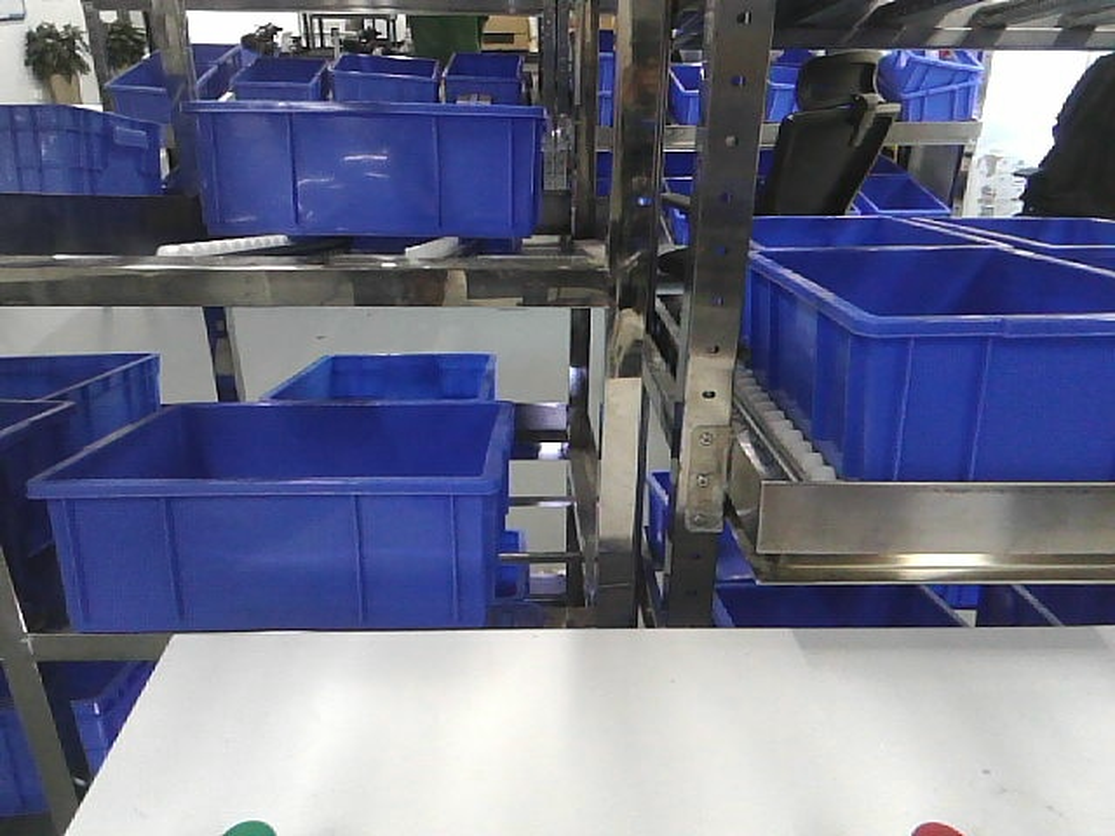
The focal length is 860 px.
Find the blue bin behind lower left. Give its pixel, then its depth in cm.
(378, 375), 161.6 cm
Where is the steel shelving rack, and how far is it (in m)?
(783, 528), 0.772 m
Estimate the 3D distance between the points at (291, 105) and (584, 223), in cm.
52.8
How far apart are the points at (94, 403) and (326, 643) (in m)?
0.769
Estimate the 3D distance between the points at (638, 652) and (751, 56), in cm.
54.6
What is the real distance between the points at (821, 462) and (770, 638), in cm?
18.3
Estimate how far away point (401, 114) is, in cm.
113.1
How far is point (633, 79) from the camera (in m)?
0.712
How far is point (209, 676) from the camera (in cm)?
79.1
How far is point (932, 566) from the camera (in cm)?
82.0
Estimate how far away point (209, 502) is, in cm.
88.6
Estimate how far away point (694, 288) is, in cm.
81.1
